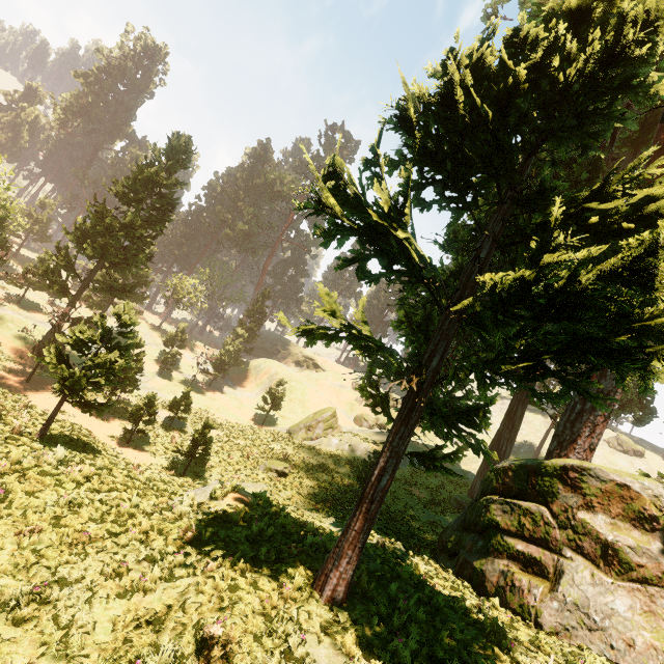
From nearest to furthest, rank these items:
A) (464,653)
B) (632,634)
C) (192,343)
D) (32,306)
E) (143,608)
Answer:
(143,608), (464,653), (632,634), (32,306), (192,343)

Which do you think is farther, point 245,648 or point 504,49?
point 504,49

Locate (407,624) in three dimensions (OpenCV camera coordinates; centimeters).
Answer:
(151, 587, 668)

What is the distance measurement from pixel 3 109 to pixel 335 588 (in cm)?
11981

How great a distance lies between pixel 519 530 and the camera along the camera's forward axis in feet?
37.7

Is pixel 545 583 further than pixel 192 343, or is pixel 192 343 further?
pixel 192 343

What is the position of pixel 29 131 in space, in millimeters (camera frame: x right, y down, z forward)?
(-68263, -45314, 74938)

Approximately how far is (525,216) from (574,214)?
14.2m

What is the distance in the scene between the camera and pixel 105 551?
22.5 ft

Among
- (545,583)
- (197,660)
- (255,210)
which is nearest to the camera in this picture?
(197,660)

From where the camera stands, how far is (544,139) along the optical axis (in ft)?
25.1

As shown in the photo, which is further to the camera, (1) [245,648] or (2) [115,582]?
(2) [115,582]

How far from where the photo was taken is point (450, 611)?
8.11 m

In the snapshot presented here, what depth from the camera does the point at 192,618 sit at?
5625 millimetres

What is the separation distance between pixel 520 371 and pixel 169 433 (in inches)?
1133

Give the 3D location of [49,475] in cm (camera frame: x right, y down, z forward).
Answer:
(-748, 380, 878)

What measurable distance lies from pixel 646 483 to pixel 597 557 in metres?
2.87

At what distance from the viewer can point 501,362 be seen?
5.80m

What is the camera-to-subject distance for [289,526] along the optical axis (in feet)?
33.0

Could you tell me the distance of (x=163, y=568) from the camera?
6582mm

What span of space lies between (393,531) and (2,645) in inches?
690

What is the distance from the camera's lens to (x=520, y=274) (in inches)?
216

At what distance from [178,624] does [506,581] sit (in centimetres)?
1004
